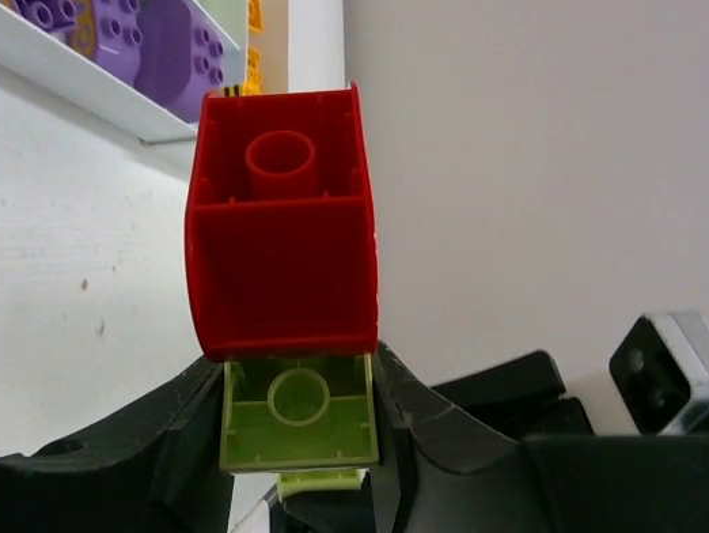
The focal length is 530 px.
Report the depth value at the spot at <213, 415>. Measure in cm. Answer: 10.1
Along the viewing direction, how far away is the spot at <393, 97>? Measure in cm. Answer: 83.6
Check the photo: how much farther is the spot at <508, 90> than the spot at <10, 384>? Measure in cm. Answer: 57.8
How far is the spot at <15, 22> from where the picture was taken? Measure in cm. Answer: 18.8
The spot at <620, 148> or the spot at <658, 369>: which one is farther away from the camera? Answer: spot at <620, 148>
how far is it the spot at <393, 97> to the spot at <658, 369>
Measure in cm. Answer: 68.9
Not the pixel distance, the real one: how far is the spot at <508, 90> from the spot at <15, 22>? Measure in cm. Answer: 72.0
